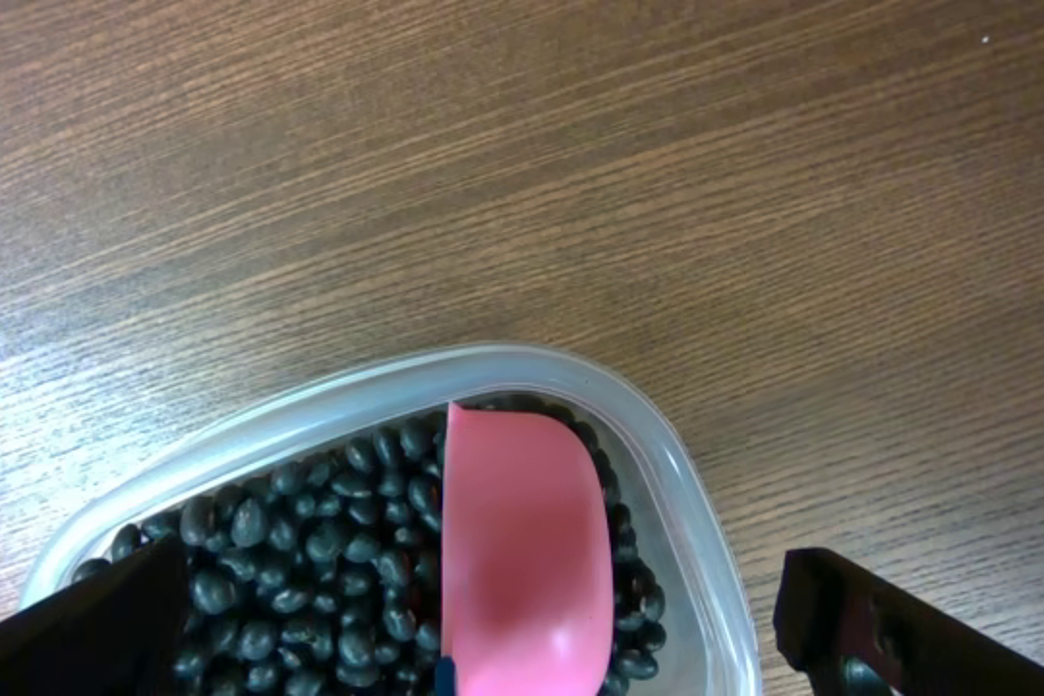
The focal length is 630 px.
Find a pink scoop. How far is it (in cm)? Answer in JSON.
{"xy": [526, 542], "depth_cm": 13.2}
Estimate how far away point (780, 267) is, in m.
0.20
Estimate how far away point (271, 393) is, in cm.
21.3
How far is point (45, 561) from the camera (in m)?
0.14
